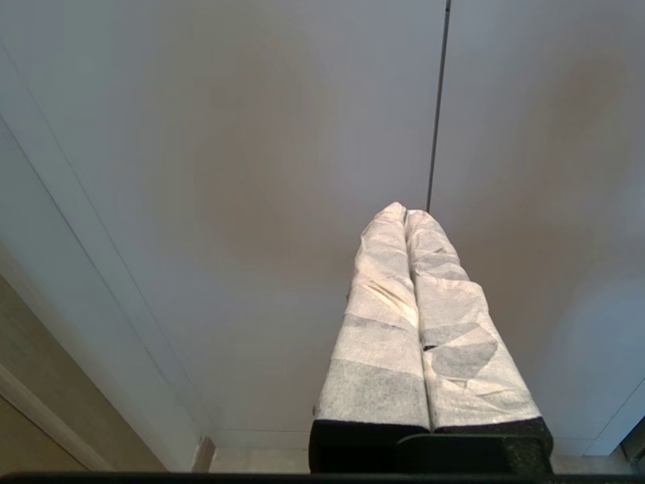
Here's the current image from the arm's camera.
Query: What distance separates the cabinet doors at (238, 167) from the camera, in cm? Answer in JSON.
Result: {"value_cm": 64.0}
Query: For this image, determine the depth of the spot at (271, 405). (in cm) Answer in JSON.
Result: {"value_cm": 111.8}
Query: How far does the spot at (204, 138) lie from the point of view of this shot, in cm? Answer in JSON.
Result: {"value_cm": 61.4}
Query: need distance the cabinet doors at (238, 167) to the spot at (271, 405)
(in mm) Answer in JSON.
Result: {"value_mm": 705}
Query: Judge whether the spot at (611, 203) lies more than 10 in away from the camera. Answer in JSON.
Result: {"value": true}
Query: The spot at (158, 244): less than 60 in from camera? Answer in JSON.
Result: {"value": true}
